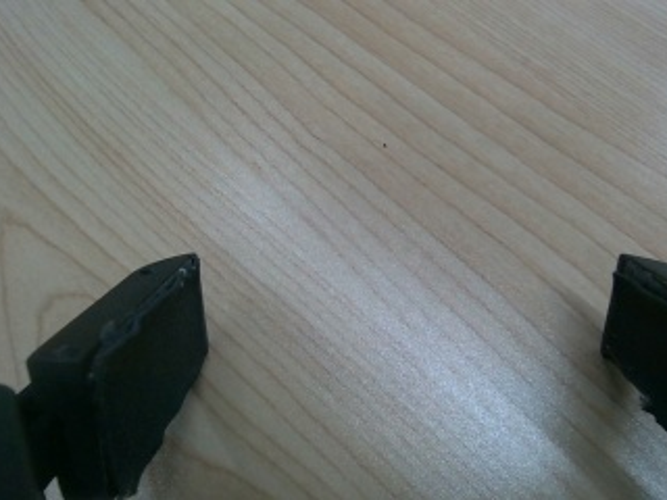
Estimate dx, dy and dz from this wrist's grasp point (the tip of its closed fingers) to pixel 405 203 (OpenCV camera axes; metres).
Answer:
(0.002, -0.019, 0.005)

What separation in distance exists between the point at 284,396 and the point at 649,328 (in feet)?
0.229

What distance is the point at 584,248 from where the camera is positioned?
0.352ft

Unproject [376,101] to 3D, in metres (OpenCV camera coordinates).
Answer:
(0.013, -0.044, 0.134)

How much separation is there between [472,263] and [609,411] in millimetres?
42

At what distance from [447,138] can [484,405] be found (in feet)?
0.236

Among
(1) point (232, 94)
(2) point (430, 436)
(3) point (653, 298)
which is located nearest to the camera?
(3) point (653, 298)

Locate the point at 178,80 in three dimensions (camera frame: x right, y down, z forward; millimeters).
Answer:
(-48, -52, 143)

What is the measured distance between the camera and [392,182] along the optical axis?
0.393 feet

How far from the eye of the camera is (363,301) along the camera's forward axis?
0.105m

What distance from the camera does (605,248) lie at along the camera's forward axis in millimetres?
107

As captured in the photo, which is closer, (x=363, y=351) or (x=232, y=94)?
(x=363, y=351)

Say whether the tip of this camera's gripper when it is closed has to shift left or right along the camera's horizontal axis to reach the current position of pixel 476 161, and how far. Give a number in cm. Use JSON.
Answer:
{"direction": "right", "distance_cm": 2.3}

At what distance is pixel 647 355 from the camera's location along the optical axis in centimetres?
7.3

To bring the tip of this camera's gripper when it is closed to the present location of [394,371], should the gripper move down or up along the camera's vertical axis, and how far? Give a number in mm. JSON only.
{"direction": "down", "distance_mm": 20}

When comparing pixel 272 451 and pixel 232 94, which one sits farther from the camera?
pixel 232 94

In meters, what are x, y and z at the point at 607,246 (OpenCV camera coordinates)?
(0.068, -0.001, 0.107)

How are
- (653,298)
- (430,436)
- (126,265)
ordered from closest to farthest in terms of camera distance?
(653,298), (430,436), (126,265)

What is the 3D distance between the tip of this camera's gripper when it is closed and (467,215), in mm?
24

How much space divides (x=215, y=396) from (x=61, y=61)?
0.122m

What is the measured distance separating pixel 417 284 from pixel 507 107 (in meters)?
0.063

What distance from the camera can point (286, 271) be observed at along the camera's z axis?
11.0 centimetres

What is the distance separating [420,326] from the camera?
0.101 metres

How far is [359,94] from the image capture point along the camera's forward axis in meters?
0.135

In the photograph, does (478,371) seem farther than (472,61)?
No

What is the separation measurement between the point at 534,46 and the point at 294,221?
97 millimetres

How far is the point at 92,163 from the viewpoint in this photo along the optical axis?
0.129 m
